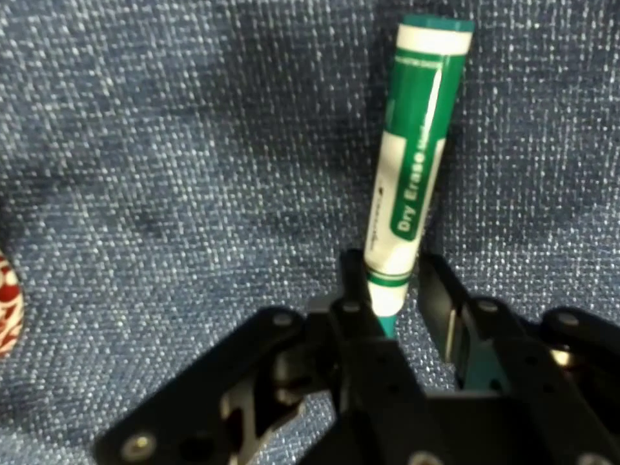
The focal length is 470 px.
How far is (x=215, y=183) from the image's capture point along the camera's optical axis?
15.9cm

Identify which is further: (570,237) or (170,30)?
(570,237)

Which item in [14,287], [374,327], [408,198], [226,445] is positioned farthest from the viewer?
[14,287]

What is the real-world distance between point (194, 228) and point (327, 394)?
98mm

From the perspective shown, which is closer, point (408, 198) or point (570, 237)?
point (408, 198)

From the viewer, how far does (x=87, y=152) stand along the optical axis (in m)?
0.152

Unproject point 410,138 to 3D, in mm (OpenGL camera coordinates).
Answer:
(28, 26, -131)

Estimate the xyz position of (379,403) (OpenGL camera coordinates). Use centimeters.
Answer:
(1.2, -3.0, -8.4)

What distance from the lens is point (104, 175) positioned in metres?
0.156

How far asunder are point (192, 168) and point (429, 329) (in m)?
0.094

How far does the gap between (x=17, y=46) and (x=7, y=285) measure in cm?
8.2

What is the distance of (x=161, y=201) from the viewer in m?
0.161

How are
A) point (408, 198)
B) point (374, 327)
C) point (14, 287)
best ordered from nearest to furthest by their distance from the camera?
1. point (374, 327)
2. point (408, 198)
3. point (14, 287)

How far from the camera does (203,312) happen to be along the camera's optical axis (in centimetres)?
18.4

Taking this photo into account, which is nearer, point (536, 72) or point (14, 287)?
point (536, 72)

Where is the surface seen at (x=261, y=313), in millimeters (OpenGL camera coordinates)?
(-13, -21, -123)

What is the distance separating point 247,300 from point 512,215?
0.336 feet

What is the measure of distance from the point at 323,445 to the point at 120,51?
121 millimetres

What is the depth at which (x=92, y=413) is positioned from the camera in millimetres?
207

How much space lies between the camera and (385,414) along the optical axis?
0.263ft

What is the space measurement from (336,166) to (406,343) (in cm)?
8.5

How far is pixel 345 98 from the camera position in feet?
0.483

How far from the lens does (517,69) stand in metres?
0.146
